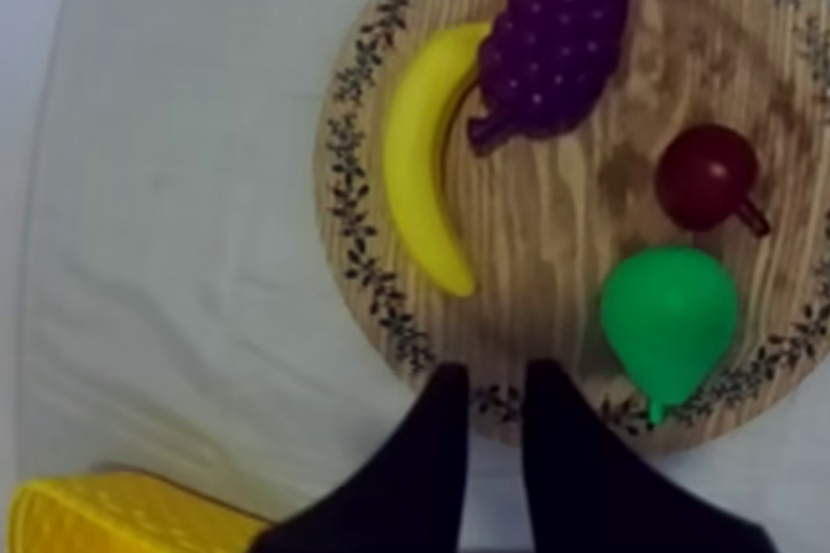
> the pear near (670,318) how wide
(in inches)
2.7 inches
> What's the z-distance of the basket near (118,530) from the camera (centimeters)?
35.6 centimeters
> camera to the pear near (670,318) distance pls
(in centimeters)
33.2 centimeters
